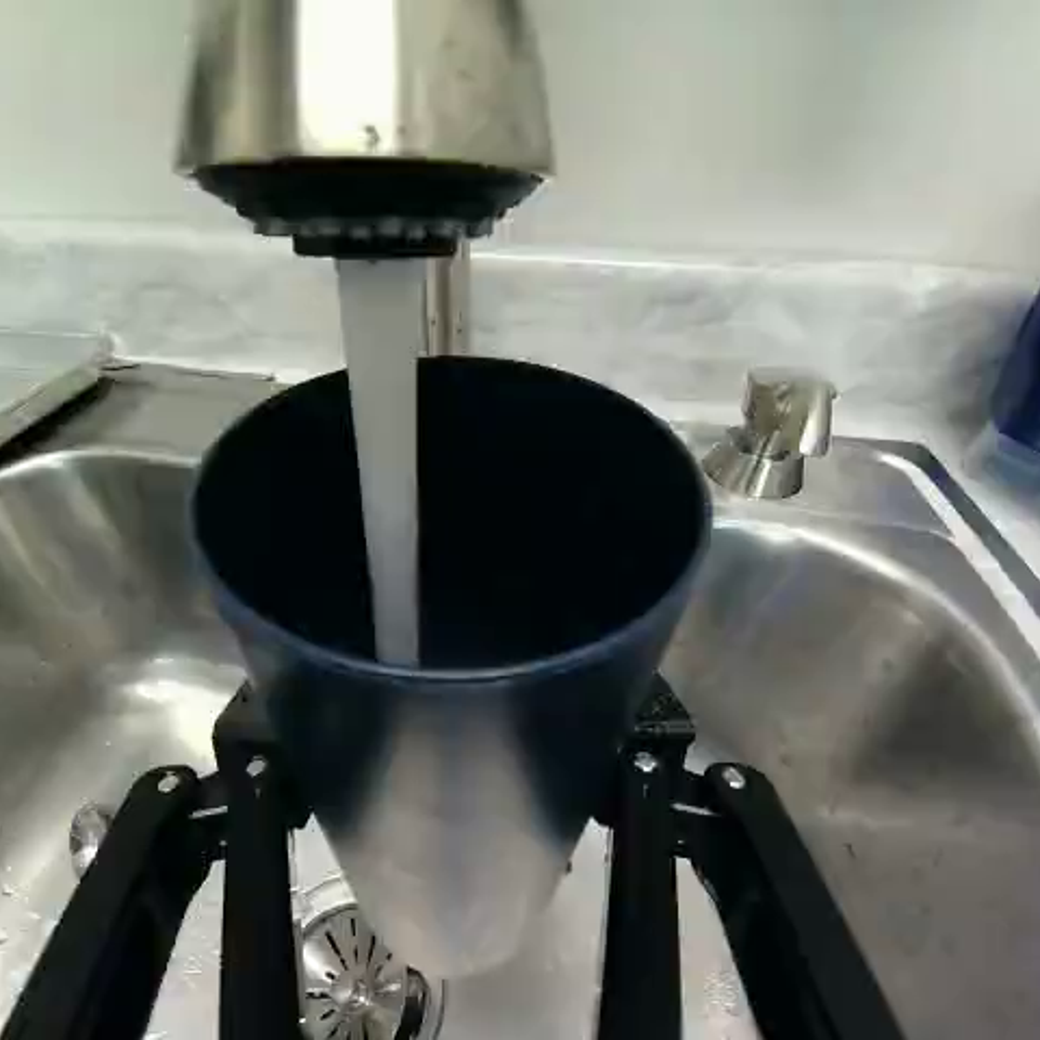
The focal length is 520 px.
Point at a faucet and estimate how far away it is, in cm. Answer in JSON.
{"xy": [761, 456], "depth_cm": 28.2}
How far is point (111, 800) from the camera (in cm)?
36.1
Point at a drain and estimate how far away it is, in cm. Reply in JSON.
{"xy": [367, 995], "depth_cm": 29.7}
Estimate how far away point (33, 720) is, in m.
0.356
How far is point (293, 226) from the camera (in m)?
0.070
